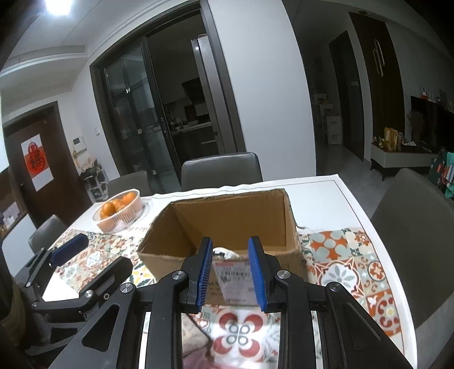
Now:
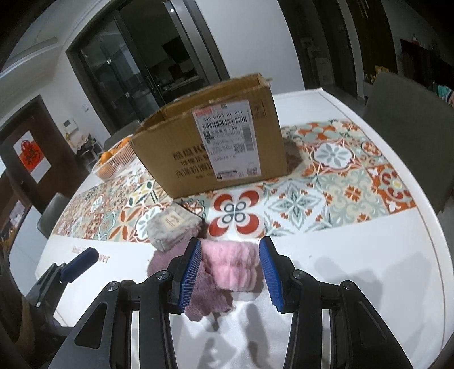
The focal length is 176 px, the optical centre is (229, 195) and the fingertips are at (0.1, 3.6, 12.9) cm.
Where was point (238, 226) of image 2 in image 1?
[240, 349]
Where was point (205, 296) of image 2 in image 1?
out of view
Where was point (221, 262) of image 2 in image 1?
out of view
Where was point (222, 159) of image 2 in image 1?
[233, 293]
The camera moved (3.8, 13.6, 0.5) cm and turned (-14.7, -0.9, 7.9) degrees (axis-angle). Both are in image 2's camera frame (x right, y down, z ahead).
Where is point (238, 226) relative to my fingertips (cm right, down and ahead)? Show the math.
In image 1: (240, 349)
Lens distortion: too large to triangulate
Depth by eye ≈ 24.6 cm
Right of the camera = (x - centre x) × depth / focal length = (238 - 229) × 24.6 / 176 = 1.3 cm
Down from the camera = (y - centre y) × depth / focal length = (226 - 195) × 24.6 / 176 = 4.3 cm
Offset = (right, down, depth) - fingertips = (1.3, 4.3, 24.6) - (0.1, 3.6, 12.9) = (1.2, 0.7, 11.7) cm
Between the fingers? no
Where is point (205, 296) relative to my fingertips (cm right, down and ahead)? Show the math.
In image 1: out of view, so can't triangulate
Depth by eye ≈ 15.6 cm
Right of the camera ≈ -2.5 cm
Down from the camera ≈ 10.2 cm
Offset = (right, down, depth) - fingertips = (-2.5, 10.2, 15.6) - (0.1, 3.6, 12.9) = (-2.6, 6.6, 2.7) cm
Between the fingers? no
